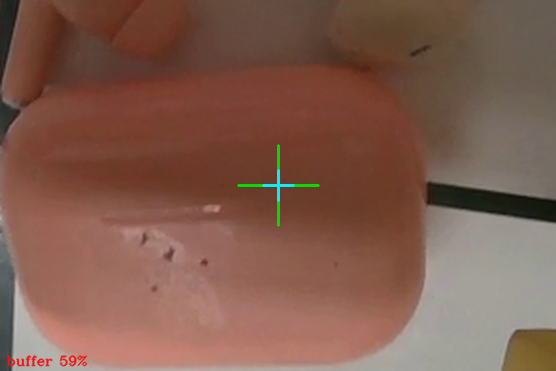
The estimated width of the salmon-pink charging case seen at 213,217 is 2 inches.
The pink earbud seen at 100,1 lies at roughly 4 inches from the camera.
